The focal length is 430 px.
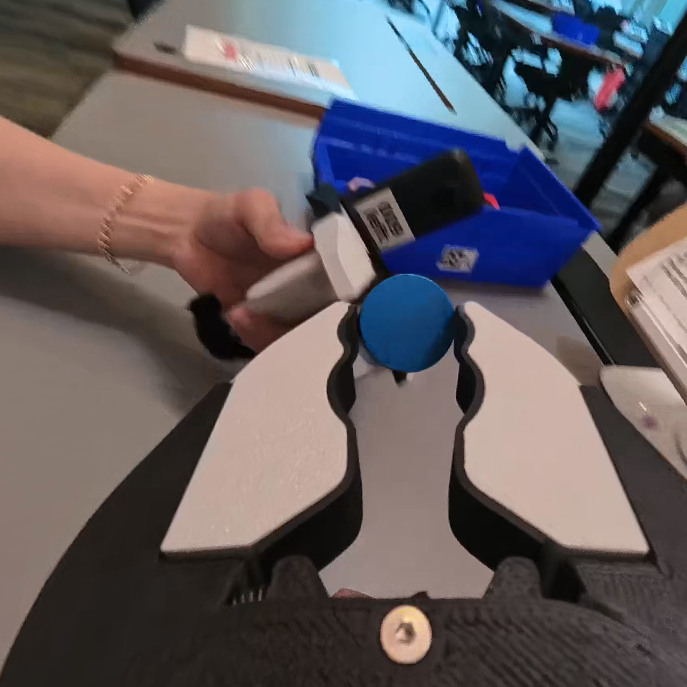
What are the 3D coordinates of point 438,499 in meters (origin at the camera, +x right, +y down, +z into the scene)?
(0.069, 0.108, 0.297)

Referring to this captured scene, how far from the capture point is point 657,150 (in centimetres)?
173.8

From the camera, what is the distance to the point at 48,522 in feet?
0.832

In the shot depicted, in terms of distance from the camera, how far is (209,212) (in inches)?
10.90

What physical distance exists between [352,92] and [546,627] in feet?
2.977

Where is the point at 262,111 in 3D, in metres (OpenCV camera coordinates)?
(-0.119, -0.364, 0.695)

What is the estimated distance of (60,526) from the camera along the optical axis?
25.3cm

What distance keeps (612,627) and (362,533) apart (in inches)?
9.58

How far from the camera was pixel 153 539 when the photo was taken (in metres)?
0.069

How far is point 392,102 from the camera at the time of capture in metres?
0.826

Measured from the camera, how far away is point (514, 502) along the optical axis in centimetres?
6.6

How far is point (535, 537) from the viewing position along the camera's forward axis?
0.061 metres

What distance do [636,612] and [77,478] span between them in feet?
0.949

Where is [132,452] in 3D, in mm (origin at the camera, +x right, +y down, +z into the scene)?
(-124, 66, 286)

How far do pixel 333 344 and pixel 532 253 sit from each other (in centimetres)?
42.3

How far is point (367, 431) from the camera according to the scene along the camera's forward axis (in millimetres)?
326
